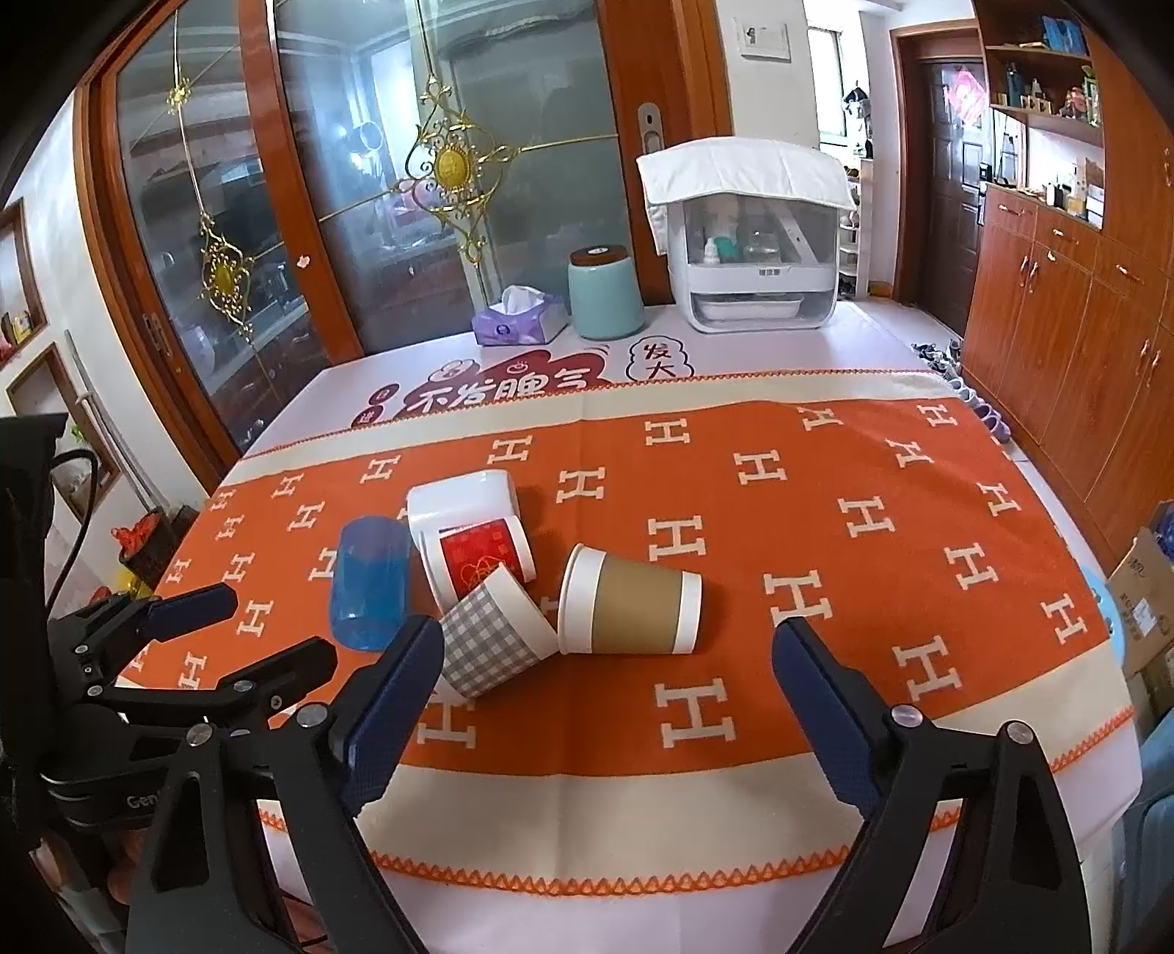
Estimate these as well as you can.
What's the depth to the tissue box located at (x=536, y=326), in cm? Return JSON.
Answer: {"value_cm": 68.7}
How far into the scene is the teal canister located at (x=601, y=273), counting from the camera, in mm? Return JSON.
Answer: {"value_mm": 605}
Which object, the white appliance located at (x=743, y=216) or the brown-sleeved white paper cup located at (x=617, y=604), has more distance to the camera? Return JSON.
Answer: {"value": "white appliance"}
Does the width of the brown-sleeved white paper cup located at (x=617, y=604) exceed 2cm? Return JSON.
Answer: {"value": true}
